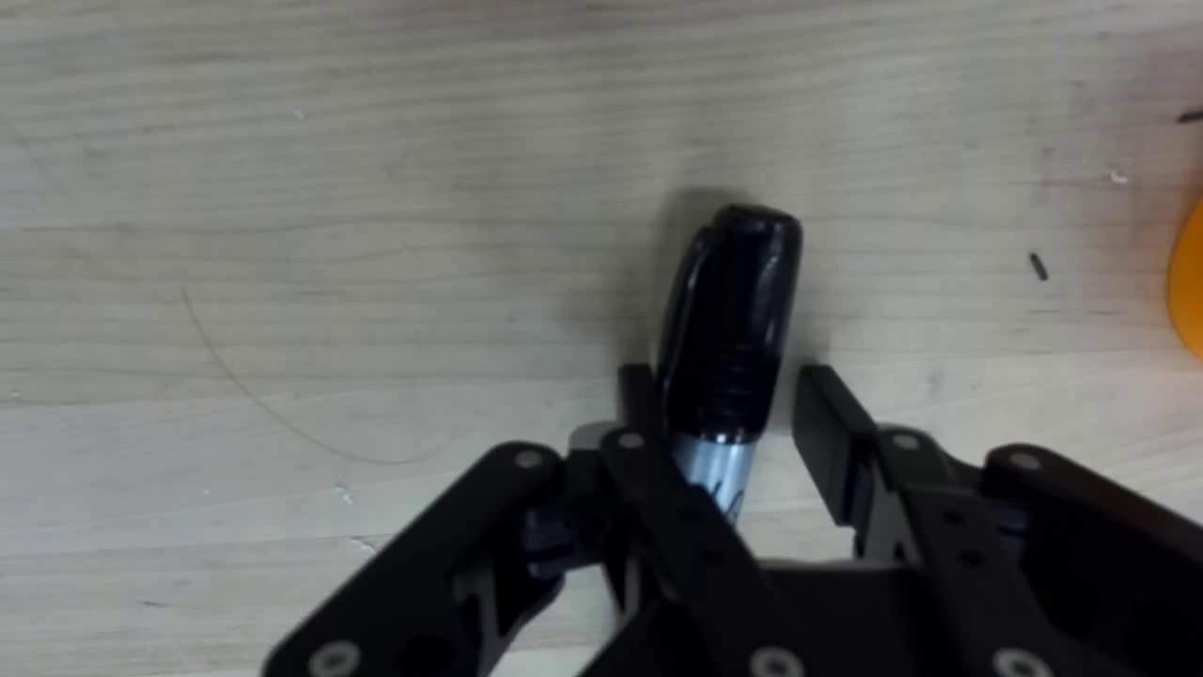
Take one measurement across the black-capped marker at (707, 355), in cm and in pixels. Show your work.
Physical span ≈ 2.6 cm
Edge pixels: (660, 346), (779, 369)
Span in pixels = √((779 − 660)² + (369 − 346)²) = 121 px
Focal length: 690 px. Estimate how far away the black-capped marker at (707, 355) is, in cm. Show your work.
Depth = focal length × physical span / span in pixels = 690 × 2.6 / 121 = 14.8 cm
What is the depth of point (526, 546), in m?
0.115
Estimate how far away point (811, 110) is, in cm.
14.8
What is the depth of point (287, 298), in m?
0.158
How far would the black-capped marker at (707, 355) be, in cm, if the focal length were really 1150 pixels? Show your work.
Depth = focal length × physical span / span in pixels = 1150 × 2.6 / 121 = 24.7 cm
